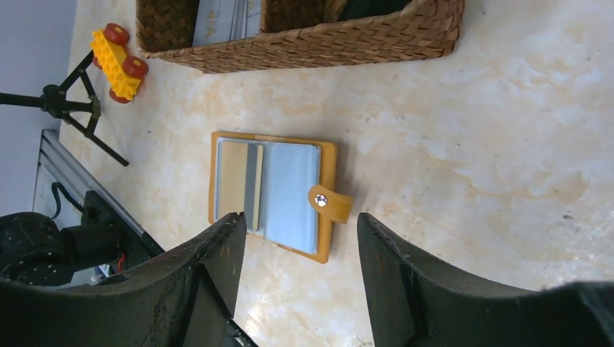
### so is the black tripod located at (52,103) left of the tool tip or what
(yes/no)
yes

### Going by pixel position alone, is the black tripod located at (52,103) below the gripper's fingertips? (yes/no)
No.

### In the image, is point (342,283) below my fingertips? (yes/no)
Yes.

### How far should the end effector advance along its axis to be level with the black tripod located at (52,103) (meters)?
0.262 m more.

